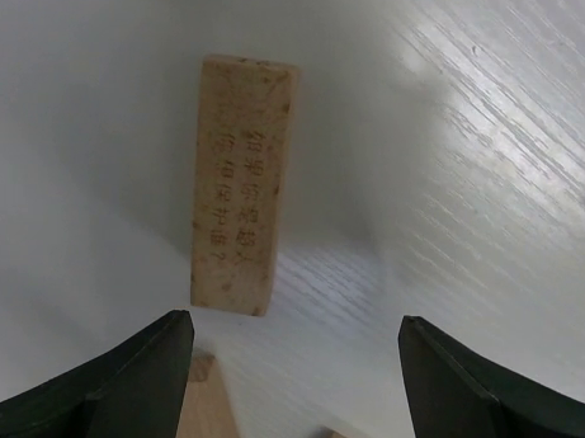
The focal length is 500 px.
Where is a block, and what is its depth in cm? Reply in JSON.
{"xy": [245, 93], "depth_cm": 12.9}
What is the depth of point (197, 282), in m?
0.154
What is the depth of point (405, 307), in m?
0.167
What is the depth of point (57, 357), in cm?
18.8
